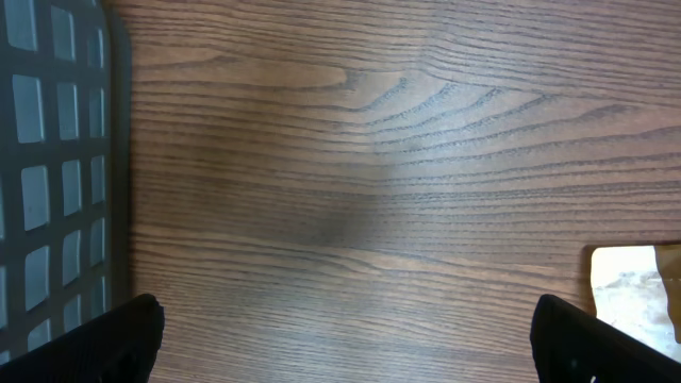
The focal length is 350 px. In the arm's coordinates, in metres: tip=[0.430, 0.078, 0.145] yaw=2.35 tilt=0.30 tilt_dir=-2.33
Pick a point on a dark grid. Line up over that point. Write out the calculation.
Dark grid: at (36, 64)
Where the gripper would land: (343, 205)
Gap right in the image ≈ -0.124 m
Gap up in the image ≈ 0.076 m
Image right, in the arm's axes = (cos(yaw), sin(yaw)) = (cos(2.35), sin(2.35)) = (-0.703, 0.711)
Image up, in the arm's axes = (-sin(yaw), cos(yaw)) = (-0.711, -0.703)
Move = gap right × image right + gap up × image up = -0.124 × (-0.703, 0.711) + 0.076 × (-0.711, -0.703) = (0.033, -0.142) m
New position = tip + move = (0.430, 0.078) + (0.033, -0.142) = (0.463, -0.064) m
Distance to move = √(0.033² + (-0.142)²) = 0.146 m
Lined up before moving (within 0.02 m)? 0.146 ≥ 0.02, so no
